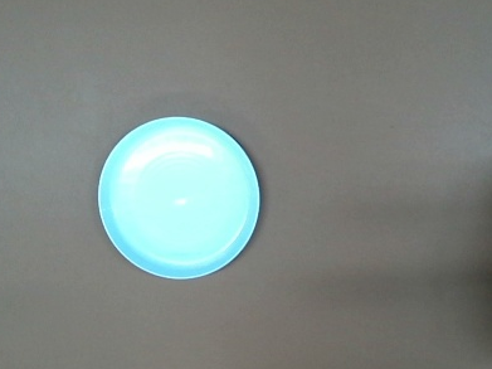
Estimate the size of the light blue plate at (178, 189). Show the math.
Physical span ≈ 18.6 cm
Edge pixels: (121, 140), (236, 254)
Span in pixels = sqrt((236 - 121)^2 + (254 - 140)^2) = 162 px
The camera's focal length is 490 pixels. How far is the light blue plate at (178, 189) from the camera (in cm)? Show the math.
Distance = focal length * physical span / span in pixels = 490 * 18.6 / 162 = 56.3 cm
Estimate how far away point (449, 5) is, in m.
0.548
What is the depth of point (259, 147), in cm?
57.1
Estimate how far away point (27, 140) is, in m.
0.573
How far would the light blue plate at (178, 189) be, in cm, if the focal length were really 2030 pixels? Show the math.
Distance = focal length * physical span / span in pixels = 2030 * 18.6 / 162 = 233.1 cm
